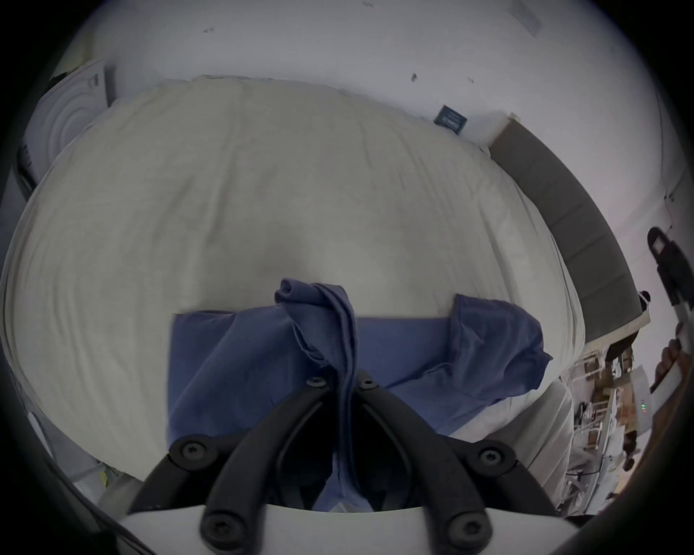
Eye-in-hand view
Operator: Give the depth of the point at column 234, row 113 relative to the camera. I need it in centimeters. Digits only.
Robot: 29.9
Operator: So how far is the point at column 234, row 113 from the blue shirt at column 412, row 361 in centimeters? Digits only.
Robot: 54.5
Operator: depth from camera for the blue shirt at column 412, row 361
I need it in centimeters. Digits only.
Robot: 19.6
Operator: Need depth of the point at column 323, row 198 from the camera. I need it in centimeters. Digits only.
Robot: 25.8
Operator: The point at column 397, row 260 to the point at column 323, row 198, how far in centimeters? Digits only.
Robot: 12.7
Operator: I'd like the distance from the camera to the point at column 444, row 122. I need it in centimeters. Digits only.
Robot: 83.0
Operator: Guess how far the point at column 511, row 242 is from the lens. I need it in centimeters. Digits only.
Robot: 41.3
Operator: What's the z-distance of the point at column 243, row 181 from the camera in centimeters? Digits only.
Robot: 22.7
